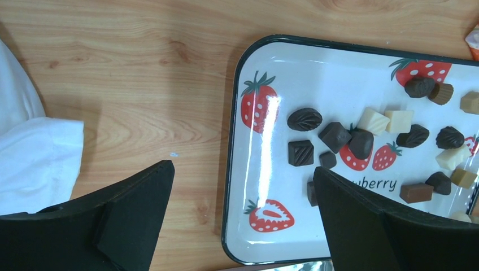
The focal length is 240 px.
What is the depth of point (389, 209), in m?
0.080
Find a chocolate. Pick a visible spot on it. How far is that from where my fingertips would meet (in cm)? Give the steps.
Where the fingertips would meet: pixel (242, 168), depth ≈ 14.9 cm
Chocolate: pixel (305, 119), depth ≈ 26.0 cm
Ahead = object depth − fingertip depth = 26.0 − 14.9 = 11.1 cm
Right of the fingertips ≈ 6.6 cm
Down from the fingertips ≈ -3.8 cm
Distance = √(ahead² + right² + down²) = √(11.1² + 6.6² + (-3.8)²) = 13.5 cm
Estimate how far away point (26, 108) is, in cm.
21.0
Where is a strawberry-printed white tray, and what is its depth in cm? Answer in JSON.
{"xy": [300, 73], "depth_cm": 25.6}
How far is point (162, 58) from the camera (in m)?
0.233
